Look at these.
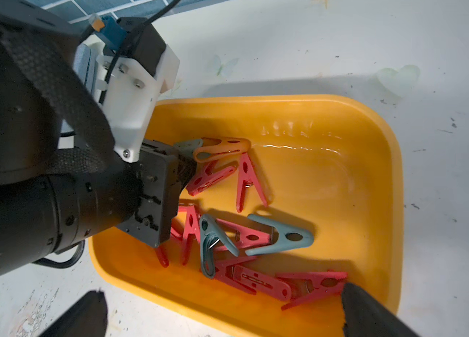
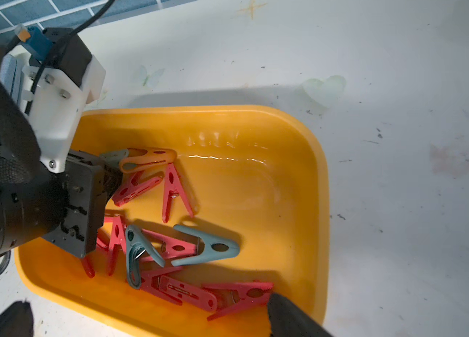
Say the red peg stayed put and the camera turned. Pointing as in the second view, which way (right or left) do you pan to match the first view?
left
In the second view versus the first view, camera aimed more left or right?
right
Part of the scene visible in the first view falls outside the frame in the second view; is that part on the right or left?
left
